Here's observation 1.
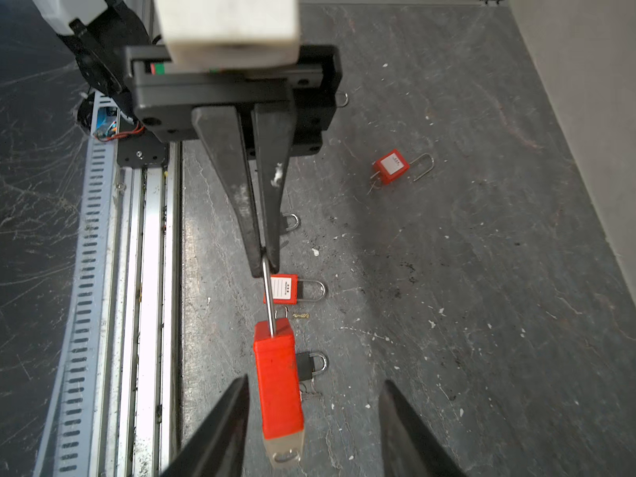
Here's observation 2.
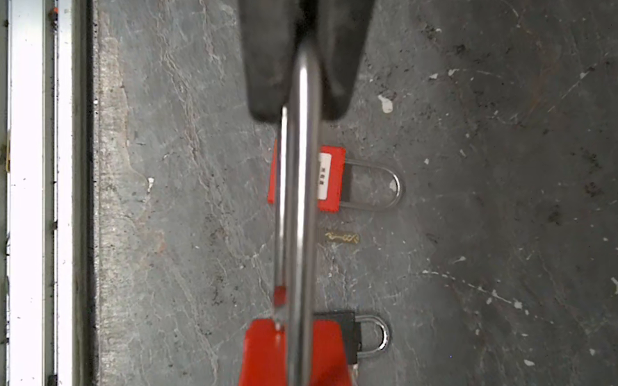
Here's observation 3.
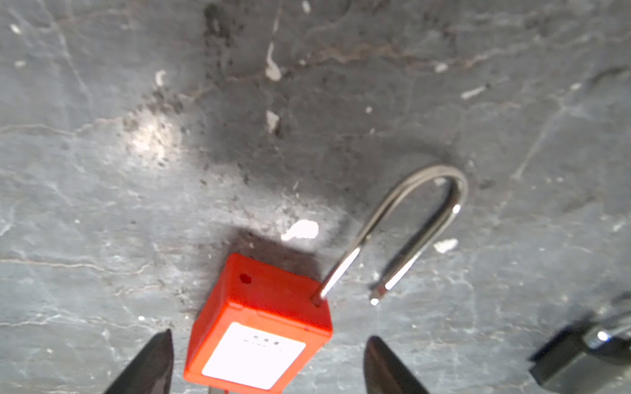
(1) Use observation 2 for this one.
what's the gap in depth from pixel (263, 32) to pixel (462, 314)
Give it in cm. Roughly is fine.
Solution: 25 cm
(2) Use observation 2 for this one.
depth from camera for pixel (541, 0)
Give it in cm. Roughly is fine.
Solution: 34 cm
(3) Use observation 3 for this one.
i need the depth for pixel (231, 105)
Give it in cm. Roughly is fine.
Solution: 8 cm
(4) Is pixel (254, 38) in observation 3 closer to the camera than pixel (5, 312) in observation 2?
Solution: yes
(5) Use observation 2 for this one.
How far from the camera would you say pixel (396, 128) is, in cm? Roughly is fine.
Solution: 32 cm
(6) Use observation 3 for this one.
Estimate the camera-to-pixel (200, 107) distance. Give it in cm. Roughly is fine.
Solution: 7 cm
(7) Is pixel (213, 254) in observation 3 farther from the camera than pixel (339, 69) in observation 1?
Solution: no
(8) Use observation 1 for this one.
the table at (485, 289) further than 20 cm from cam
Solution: yes
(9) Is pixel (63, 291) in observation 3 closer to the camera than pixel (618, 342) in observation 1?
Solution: yes
